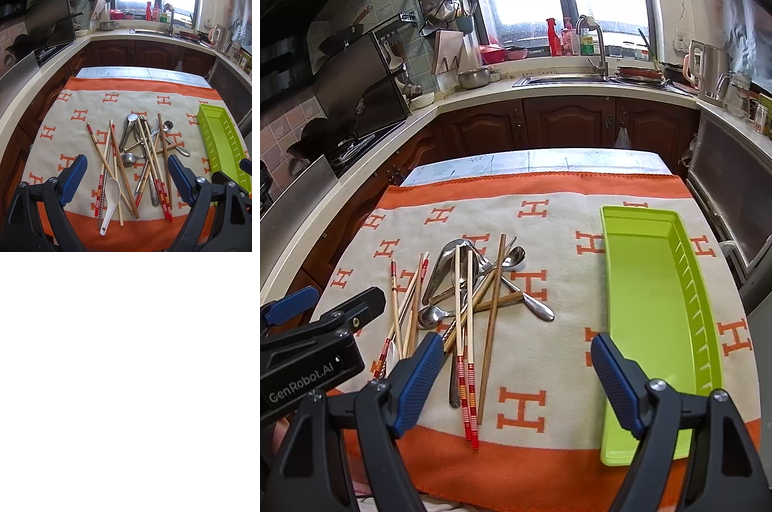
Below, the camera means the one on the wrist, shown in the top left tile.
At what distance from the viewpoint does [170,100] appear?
372mm

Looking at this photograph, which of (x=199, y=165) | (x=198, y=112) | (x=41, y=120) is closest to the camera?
(x=199, y=165)

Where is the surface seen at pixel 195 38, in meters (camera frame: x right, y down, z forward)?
(0.659, -0.830, 0.764)

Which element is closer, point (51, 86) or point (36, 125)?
point (36, 125)

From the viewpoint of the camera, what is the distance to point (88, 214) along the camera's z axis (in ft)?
0.579

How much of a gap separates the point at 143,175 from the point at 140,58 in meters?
0.894

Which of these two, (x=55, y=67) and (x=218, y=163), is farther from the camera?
(x=55, y=67)

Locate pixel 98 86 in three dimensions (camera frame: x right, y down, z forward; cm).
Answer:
(-10.1, -14.2, 41.1)

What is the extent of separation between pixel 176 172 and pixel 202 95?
17.49 inches

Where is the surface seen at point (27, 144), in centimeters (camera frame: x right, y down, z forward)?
(-33.4, 6.7, 29.9)

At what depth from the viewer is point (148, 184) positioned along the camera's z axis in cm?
21.9

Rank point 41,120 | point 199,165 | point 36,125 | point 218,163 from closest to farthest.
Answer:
point 218,163, point 199,165, point 36,125, point 41,120

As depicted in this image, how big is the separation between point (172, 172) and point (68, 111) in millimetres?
335

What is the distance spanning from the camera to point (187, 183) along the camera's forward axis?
0.073m

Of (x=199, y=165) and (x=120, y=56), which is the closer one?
(x=199, y=165)

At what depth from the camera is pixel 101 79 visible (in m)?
0.439

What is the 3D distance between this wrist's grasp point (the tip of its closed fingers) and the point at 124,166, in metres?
0.124

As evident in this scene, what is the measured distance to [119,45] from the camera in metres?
0.762

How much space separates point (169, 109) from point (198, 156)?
6.47 inches

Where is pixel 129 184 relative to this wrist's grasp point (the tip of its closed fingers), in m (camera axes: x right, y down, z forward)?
(0.004, 0.083, 0.079)

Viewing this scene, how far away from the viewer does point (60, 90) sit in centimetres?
49.1

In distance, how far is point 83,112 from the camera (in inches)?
13.19

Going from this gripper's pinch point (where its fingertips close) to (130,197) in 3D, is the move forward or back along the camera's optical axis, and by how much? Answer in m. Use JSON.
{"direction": "forward", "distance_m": 0.059}

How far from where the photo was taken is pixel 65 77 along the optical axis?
20.19 inches

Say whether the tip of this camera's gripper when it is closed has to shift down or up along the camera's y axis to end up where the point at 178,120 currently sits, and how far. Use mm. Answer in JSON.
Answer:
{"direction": "up", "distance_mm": 44}

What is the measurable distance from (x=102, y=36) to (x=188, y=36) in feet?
2.569

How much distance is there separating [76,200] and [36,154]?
0.166 metres
